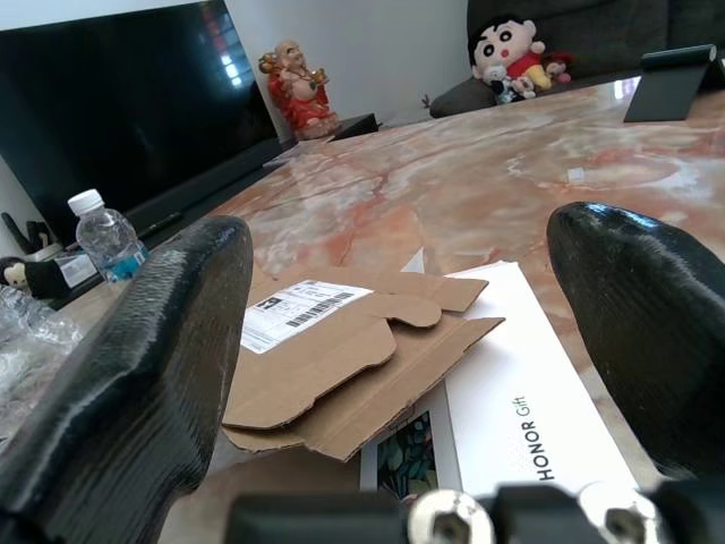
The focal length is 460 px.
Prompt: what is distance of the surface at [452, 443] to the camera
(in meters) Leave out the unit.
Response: 0.19

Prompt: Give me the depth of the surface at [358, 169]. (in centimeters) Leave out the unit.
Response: 73

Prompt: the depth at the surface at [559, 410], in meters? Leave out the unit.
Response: 0.18

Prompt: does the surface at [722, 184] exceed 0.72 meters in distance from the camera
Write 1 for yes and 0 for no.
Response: 0

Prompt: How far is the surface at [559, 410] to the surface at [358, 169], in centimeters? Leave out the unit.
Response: 60

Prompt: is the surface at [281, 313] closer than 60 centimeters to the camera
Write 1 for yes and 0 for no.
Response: 1

